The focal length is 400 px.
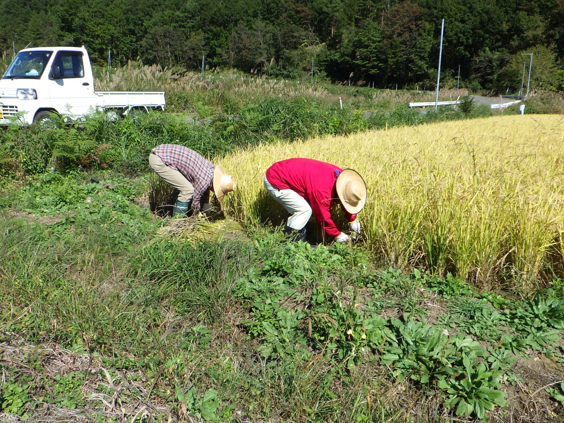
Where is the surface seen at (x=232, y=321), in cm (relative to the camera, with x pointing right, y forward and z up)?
(-37, 299, -82)

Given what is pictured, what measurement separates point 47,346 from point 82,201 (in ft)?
9.80

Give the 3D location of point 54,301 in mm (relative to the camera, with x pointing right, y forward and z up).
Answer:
(-1602, 2836, -630)

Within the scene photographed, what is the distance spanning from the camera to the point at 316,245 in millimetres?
4125

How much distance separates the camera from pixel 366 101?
21.6 m

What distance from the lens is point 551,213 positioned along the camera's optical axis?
124 inches

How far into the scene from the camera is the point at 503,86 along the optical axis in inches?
1668

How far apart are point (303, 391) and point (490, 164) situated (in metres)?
3.86

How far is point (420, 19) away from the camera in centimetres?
5428

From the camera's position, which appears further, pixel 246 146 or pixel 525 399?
pixel 246 146

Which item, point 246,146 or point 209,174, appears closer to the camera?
point 209,174

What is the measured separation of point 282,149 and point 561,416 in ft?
16.0

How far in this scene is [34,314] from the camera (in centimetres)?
276

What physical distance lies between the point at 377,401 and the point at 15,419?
1.97 meters

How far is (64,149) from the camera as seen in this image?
20.4 ft

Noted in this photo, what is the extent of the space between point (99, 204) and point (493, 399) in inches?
183

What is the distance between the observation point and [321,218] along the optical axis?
381cm

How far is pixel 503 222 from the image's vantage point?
3271 mm

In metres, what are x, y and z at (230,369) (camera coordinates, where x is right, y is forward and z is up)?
(-0.32, 2.56, -1.00)

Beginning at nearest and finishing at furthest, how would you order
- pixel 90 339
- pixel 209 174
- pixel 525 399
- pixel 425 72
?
pixel 525 399
pixel 90 339
pixel 209 174
pixel 425 72

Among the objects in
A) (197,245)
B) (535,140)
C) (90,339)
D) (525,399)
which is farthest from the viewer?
(535,140)

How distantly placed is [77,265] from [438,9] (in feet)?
200

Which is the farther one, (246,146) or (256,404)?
(246,146)
